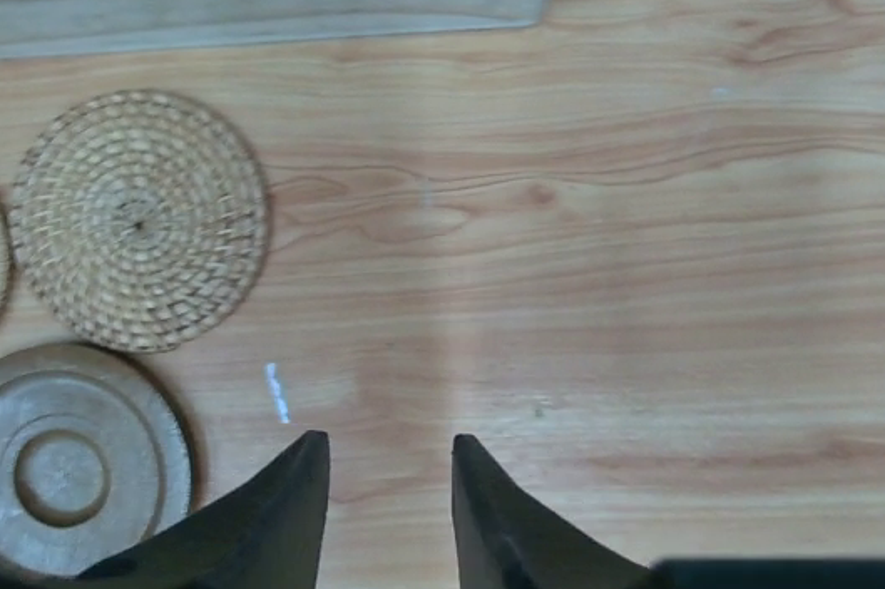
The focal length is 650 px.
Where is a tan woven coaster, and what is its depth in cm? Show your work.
Location: (138, 220)
Opposite edges: (138, 92), (138, 350)
Span in the image = 350 − 92 = 258 px
Real span ≈ 10.7 cm
Depth = focal length × real span ÷ span in the image = 650 × 10.7 ÷ 258 = 27.0 cm
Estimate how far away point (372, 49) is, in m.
0.27
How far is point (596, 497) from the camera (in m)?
0.27
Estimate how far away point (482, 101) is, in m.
0.26
